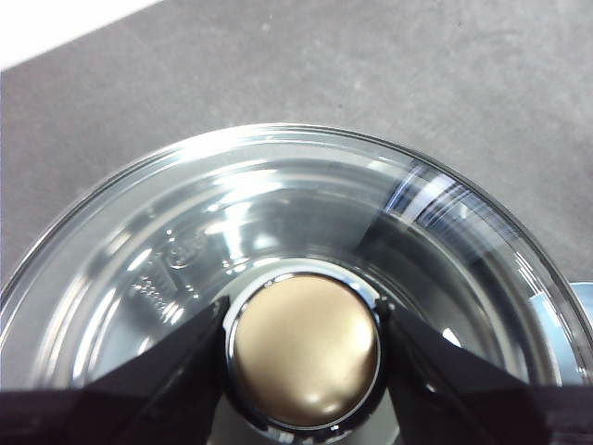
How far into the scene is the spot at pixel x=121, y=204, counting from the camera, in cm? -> 17.2cm
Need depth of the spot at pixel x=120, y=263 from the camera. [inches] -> 6.7in
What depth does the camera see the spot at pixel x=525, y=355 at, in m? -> 0.154m
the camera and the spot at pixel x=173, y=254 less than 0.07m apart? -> no
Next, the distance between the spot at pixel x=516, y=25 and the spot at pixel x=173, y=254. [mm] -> 571mm
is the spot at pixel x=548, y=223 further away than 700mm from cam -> no
